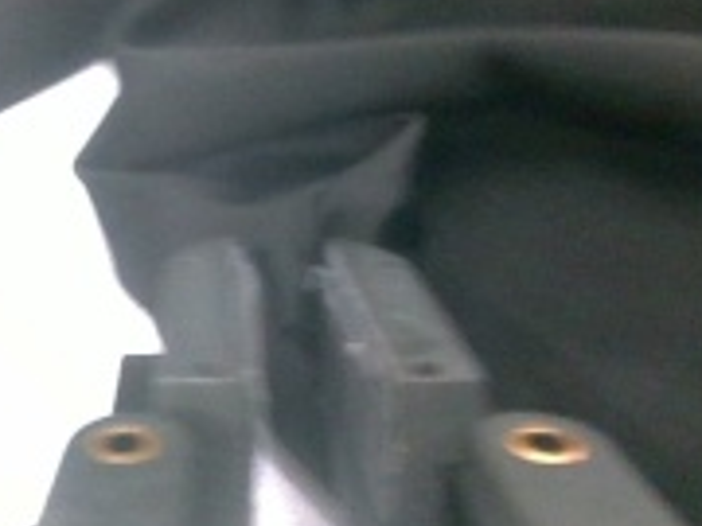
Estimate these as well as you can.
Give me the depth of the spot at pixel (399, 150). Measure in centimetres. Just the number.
14.2
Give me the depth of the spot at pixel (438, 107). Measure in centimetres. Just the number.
14.8
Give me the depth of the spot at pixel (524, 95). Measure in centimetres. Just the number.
14.8
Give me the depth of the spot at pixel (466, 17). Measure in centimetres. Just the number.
16.6
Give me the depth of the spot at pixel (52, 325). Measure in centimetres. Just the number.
12.3
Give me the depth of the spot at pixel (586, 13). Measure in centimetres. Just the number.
15.9
